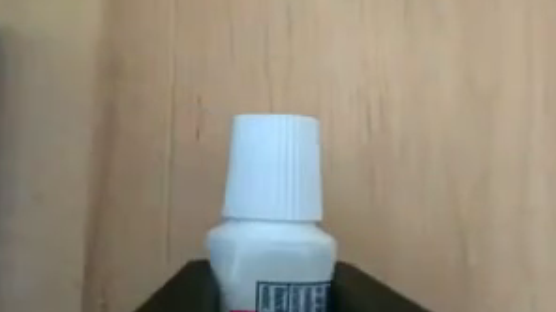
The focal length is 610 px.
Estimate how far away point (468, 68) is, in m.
0.119
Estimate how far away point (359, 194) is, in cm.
11.8
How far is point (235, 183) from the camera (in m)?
0.102
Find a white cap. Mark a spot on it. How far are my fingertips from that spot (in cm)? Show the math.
Where the fingertips would meet: at (271, 294), depth ≈ 11.0 cm
White cap: at (275, 185), depth ≈ 9.8 cm
Forward = object depth − fingertip depth = 9.8 − 11.0 = -1.2 cm
Right of the fingertips ≈ 0.0 cm
Down from the fingertips ≈ -1.9 cm
Total distance = √(forward² + right² + down²) = √((-1.2)² + 0.0² + (-1.9)²) = 2.2 cm
